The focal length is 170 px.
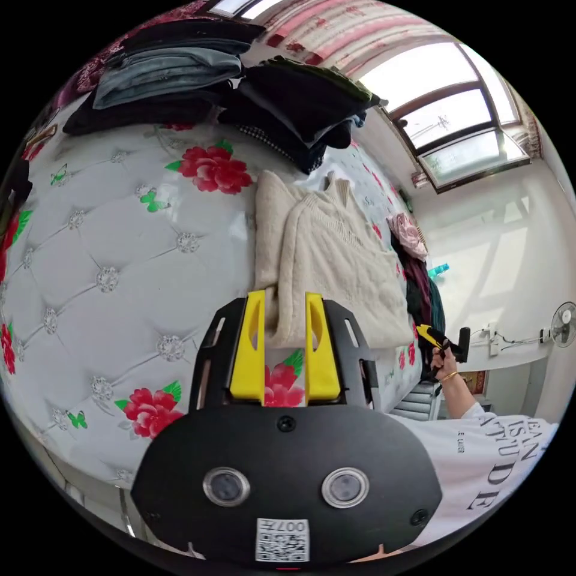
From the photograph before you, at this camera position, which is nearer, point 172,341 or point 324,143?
point 172,341

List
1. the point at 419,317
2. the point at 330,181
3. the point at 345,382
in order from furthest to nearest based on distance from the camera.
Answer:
1. the point at 419,317
2. the point at 330,181
3. the point at 345,382

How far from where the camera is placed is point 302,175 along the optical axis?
1.426 feet

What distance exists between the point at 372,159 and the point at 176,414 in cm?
206.6

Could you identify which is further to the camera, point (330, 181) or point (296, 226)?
point (330, 181)

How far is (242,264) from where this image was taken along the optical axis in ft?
0.883

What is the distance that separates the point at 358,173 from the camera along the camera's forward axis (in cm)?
78.0

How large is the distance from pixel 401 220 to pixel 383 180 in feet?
2.446

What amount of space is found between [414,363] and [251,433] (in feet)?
3.417

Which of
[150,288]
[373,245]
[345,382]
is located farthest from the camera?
[373,245]

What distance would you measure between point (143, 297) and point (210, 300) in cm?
9.7

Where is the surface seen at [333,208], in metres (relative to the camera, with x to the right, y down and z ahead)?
(0.127, -0.247, 0.450)

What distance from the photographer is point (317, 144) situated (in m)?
0.338

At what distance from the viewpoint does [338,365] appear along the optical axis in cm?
7.2

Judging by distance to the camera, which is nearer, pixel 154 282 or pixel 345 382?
pixel 345 382

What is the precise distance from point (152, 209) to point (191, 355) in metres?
0.230

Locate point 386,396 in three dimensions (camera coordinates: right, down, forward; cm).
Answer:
(34.3, 36.9, 47.1)

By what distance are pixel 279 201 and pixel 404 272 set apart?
879 mm

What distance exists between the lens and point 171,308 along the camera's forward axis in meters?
0.193

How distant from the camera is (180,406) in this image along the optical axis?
6.55 inches

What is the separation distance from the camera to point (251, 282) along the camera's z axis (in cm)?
27.2

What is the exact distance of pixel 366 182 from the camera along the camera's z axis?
2.682 ft

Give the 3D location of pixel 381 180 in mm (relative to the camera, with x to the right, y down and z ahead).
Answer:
(787, -961, 1136)
